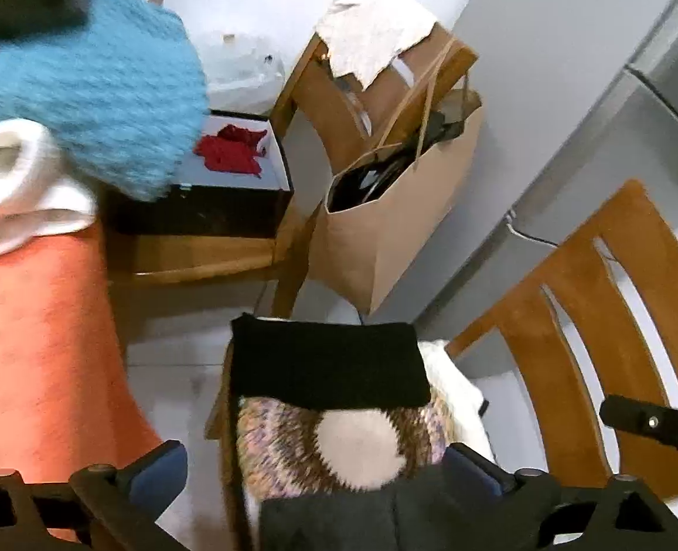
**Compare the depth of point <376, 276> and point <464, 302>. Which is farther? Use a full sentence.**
From the camera's viewpoint, the farther of point <376, 276> and point <464, 302> is point <464, 302>.

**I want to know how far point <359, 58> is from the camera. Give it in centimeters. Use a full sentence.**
The z-distance from the camera to point <359, 58> is 82.9 cm.

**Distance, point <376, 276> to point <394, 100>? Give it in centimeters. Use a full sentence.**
As the crow flies, point <376, 276> to point <394, 100> is 31.5 cm.

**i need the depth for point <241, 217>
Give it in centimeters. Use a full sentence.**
The camera is separated from point <241, 217> by 80.5 cm.

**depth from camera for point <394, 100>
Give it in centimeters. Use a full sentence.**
From the lens, point <394, 100> is about 71.7 cm away.

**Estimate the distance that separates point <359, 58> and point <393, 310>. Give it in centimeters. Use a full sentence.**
The distance from point <359, 58> to point <393, 310> is 74.0 cm.

